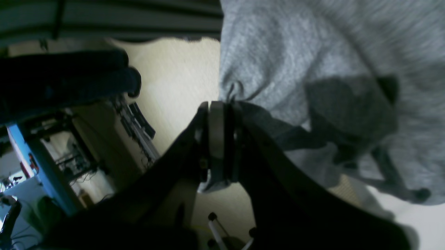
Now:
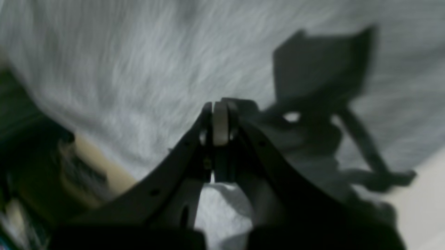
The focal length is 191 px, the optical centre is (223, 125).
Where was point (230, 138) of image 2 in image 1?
on the gripper
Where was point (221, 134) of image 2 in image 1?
moved
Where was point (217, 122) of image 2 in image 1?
on the gripper
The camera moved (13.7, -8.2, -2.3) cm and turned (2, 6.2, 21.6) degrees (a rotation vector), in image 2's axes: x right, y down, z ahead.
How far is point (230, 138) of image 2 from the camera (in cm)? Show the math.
Match in image 1: it moves with the camera, so can't triangulate
Depth by eye ≈ 9.3 cm
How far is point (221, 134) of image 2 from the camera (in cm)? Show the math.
Match in image 1: it moved, so can't triangulate
Depth by eye ≈ 9.3 cm
